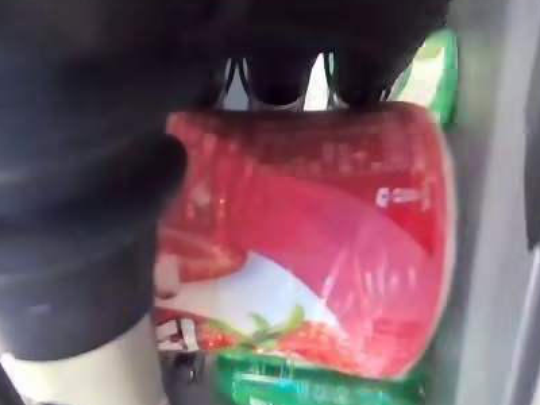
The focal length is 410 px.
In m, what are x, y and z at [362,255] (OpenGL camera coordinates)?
(0.019, -0.012, -0.091)

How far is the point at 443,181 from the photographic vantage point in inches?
3.75

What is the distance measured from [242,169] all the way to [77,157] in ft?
0.16

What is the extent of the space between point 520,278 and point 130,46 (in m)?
0.15

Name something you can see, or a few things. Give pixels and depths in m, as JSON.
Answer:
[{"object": "tub", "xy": [331, 235], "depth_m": 0.092}]

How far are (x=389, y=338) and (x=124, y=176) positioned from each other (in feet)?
0.22

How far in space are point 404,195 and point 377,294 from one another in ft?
0.07

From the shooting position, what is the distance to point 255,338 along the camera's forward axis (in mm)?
92

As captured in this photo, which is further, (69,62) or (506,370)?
(506,370)

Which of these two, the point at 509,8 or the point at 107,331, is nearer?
the point at 107,331

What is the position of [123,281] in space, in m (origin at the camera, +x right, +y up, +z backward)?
(-0.023, -0.012, -0.061)

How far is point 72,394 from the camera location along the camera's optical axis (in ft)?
0.22

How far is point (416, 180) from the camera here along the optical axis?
3.73 inches

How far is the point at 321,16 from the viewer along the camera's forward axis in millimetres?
75

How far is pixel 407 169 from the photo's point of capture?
0.314ft

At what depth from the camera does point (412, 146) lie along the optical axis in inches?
3.86

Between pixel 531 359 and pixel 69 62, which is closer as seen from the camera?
pixel 69 62

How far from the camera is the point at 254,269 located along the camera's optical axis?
9.1 cm
